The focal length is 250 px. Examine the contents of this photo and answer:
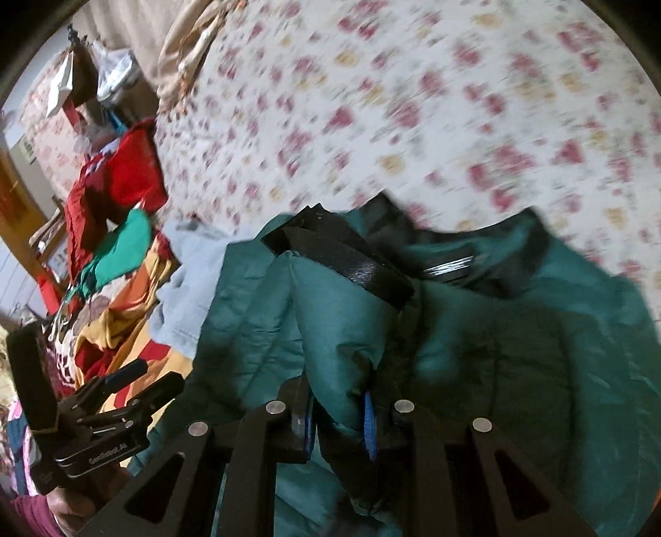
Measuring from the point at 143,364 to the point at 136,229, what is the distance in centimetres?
49.4

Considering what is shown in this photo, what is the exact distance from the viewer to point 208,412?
18.6 cm

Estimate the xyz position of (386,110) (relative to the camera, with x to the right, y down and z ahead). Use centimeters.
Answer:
(5.6, -19.0, 21.1)

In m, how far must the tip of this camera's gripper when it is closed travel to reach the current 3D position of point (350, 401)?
0.048

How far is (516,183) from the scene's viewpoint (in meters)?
0.170

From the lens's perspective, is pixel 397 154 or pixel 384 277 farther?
pixel 397 154

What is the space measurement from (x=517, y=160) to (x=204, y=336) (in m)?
0.352

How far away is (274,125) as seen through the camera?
29.6cm

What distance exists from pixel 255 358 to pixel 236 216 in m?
0.271

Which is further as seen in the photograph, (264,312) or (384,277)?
(264,312)

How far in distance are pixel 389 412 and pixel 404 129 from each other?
25.0cm

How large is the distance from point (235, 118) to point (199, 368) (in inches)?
15.67

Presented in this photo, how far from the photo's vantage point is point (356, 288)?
0.281 feet

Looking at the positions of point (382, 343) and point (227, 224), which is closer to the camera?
point (382, 343)

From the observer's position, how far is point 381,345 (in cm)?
9.0

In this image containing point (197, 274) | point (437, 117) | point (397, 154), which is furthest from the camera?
point (197, 274)

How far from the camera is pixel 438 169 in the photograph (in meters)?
0.207

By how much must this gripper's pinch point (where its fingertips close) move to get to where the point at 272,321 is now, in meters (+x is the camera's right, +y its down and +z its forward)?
(-0.056, -0.010, 0.100)

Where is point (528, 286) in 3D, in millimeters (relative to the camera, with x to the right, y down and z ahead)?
(146, -5, 150)

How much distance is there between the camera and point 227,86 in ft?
1.014

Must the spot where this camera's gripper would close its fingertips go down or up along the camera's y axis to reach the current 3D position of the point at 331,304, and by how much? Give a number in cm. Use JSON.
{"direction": "up", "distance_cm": 3.2}

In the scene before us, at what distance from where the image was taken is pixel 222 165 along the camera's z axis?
0.391 m

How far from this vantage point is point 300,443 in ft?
0.213

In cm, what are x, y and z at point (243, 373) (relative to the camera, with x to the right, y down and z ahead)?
(-7.8, 7.0, 20.4)

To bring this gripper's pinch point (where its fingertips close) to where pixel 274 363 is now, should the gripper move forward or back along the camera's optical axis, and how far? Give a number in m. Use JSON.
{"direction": "forward", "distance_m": 0.073}

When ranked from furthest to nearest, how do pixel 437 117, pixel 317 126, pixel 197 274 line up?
pixel 197 274
pixel 317 126
pixel 437 117

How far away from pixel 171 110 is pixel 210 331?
1.903 ft
